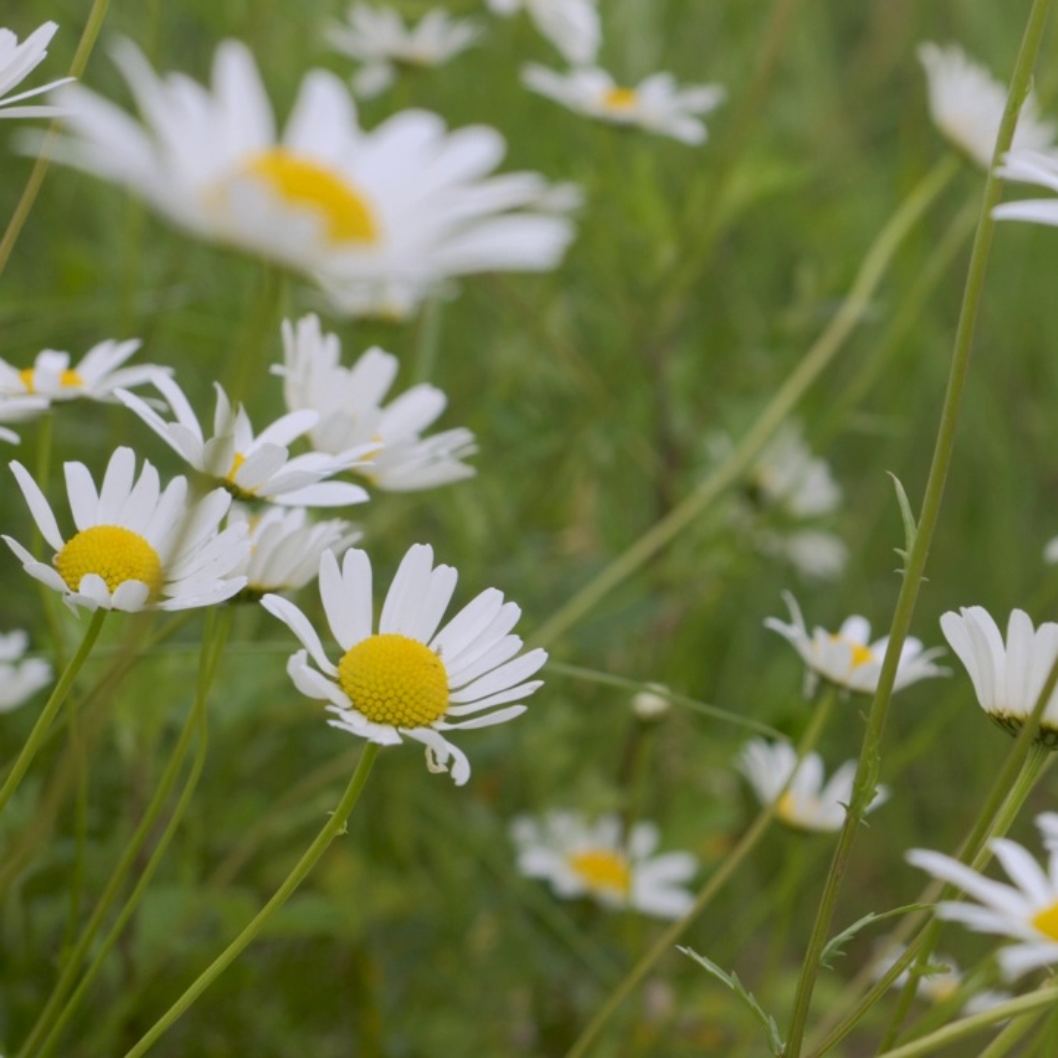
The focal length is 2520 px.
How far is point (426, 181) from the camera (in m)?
0.240
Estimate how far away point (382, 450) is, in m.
0.358
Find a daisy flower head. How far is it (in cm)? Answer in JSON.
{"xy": [312, 178], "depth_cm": 23.8}
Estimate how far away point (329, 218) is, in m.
0.234
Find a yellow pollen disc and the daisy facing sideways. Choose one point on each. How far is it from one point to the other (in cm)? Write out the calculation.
Yellow pollen disc: pixel (318, 194), depth: about 23.6 cm
Daisy facing sideways: pixel (412, 657), depth: about 31.8 cm
Offset in the image plane: about 4.8 cm
Depth offset = 31.8 - 23.6 = 8.2 cm
Distance = sqrt(offset in the image plane^2 + depth offset^2) = sqrt(4.8^2 + 8.2^2) = 9.5 cm
